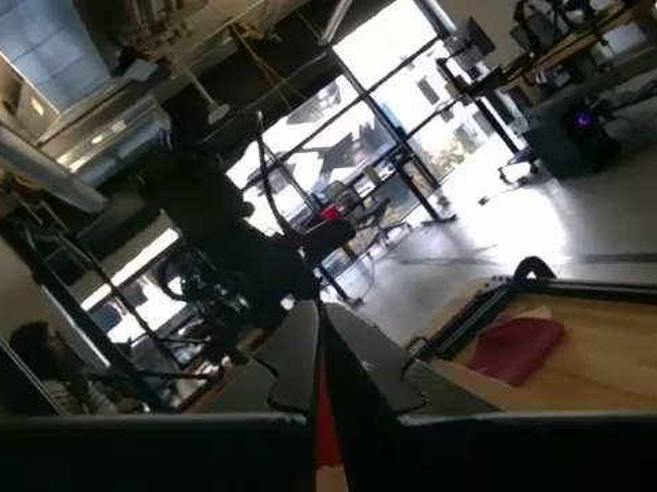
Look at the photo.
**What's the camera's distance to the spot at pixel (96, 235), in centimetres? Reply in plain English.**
In this image, the depth of the spot at pixel (96, 235) is roughly 441.9 centimetres.

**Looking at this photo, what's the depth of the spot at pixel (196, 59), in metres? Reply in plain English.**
Looking through the camera, the spot at pixel (196, 59) is about 4.567 metres away.

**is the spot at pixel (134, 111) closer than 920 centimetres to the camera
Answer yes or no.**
yes

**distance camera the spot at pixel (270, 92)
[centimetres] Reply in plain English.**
The distance from the camera to the spot at pixel (270, 92) is 482.7 centimetres.

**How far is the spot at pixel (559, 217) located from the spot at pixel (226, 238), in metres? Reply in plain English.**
The distance separating the spot at pixel (559, 217) and the spot at pixel (226, 238) is roughly 3.278 metres.

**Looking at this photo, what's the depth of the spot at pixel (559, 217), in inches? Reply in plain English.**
The spot at pixel (559, 217) lies at roughly 126.1 inches from the camera.

